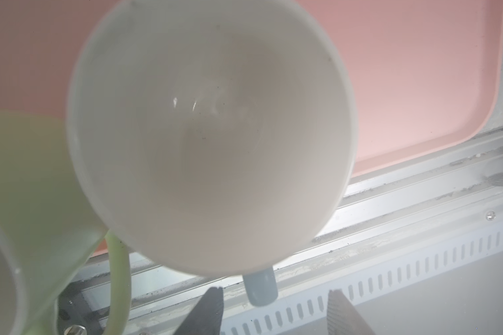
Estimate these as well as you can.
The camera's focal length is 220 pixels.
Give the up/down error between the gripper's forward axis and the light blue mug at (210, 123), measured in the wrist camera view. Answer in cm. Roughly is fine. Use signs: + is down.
-5

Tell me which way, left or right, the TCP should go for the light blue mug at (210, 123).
left

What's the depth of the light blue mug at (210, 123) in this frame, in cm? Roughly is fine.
14

